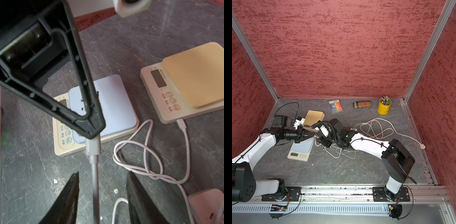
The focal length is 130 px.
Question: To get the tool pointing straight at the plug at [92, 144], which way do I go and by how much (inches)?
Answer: Jog 0.2 in left and 1.2 in up.

